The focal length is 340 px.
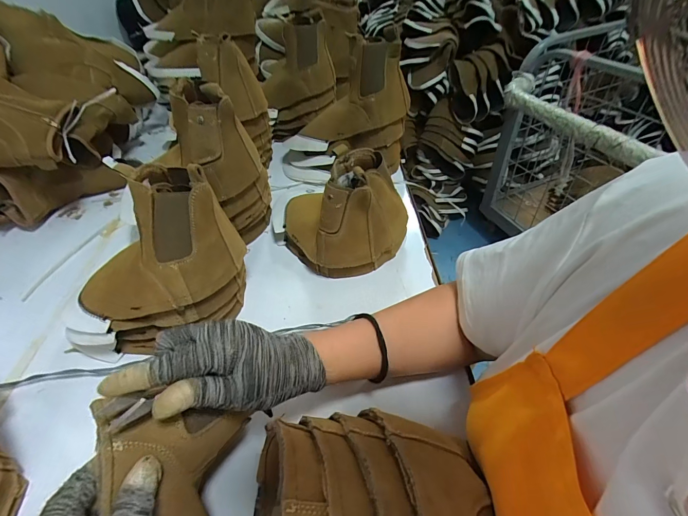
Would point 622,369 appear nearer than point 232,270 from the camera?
Yes

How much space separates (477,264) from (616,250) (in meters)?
0.156

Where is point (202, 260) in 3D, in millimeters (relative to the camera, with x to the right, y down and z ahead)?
(-166, 3, 395)

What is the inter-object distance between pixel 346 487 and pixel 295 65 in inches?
32.06

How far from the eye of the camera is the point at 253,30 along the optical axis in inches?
35.67

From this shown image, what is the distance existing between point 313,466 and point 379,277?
1.054 feet

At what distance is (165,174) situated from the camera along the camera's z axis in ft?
1.341

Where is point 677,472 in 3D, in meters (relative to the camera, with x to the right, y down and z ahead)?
(0.142, 0.092, 0.144)

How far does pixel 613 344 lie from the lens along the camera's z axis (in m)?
0.180

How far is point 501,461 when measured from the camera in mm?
238

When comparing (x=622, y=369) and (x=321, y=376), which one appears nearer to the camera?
(x=622, y=369)

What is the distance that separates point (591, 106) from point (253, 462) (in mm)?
1865

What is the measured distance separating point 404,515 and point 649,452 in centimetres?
13.0

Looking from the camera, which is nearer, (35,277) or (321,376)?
(321,376)

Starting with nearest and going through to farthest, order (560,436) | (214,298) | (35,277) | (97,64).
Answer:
1. (560,436)
2. (214,298)
3. (35,277)
4. (97,64)

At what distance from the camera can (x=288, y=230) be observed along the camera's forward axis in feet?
1.810

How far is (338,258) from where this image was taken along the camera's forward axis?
482mm

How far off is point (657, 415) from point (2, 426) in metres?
0.613

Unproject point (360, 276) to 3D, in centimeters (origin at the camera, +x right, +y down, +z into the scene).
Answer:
(2.6, 2.9, 51.6)

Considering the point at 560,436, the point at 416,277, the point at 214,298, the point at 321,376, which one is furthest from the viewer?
the point at 416,277

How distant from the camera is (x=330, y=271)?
1.647ft

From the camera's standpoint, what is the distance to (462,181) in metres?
1.739

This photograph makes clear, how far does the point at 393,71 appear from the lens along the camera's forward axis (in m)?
0.614
